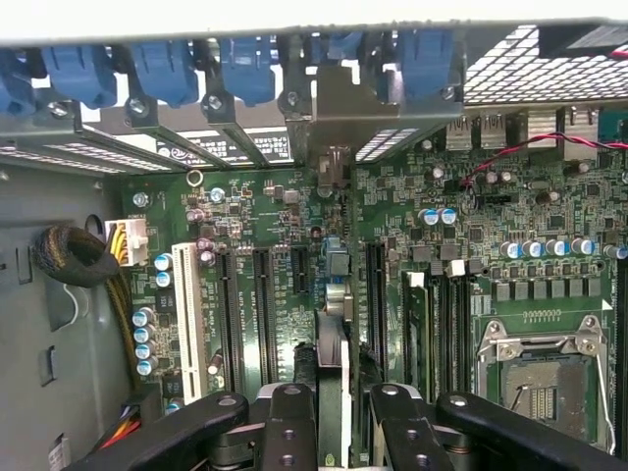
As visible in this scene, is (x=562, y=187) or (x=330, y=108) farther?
(x=562, y=187)

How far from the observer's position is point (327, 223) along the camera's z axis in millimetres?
212

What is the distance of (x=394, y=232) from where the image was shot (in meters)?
0.213

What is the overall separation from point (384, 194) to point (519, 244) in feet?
0.264

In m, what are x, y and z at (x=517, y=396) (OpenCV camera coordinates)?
(0.118, 0.090, 0.220)

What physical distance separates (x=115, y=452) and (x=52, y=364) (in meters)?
0.104

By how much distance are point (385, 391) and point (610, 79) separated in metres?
0.144

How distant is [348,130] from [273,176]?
0.098 meters

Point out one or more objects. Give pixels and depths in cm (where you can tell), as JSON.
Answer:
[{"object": "motherboard", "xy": [265, 225], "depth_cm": 21.1}, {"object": "gpu", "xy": [334, 339]}, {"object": "processor socket", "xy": [540, 368], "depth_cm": 21.9}]

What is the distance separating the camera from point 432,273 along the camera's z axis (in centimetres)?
19.7

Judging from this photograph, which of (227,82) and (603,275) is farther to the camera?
(603,275)

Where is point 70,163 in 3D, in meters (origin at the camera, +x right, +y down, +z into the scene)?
(-0.096, -0.030, 0.151)

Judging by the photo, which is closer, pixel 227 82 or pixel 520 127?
pixel 227 82

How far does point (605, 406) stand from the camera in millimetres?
222

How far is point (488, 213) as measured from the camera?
0.213 metres

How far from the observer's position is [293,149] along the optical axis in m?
0.161

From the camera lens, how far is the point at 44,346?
0.154m

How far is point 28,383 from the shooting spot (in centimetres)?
14.5
